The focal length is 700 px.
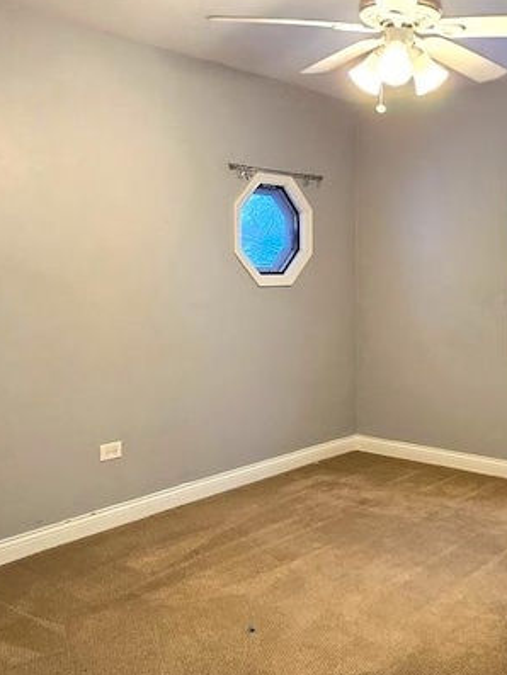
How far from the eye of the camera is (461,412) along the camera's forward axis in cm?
443

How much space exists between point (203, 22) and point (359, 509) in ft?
8.53

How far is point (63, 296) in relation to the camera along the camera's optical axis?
3.49m

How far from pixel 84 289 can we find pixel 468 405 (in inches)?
96.7

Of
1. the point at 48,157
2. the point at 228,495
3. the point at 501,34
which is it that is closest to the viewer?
the point at 501,34

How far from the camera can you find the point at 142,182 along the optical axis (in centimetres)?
372

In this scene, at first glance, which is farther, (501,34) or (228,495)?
(228,495)

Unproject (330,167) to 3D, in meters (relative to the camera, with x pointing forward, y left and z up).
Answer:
(4.66, -0.53, 1.14)

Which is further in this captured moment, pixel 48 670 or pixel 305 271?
pixel 305 271

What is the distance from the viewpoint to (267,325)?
14.4ft

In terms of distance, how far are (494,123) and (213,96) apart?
170 cm

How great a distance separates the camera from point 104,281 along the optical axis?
3621 millimetres

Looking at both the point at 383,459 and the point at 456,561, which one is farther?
the point at 383,459

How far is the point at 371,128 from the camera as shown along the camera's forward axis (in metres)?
4.74

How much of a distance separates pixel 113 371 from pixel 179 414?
0.48 metres

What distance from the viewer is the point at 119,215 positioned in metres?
3.65

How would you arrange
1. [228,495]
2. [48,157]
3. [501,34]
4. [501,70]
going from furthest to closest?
[228,495], [48,157], [501,70], [501,34]

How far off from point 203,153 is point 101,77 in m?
0.67

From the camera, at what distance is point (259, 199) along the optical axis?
170 inches

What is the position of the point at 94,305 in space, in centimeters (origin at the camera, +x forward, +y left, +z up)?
(359, 76, 16)

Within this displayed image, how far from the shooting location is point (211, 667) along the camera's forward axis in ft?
7.81

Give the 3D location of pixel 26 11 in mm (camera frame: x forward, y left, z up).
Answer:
(3277, 983, 1449)

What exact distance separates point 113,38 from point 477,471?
3259 mm
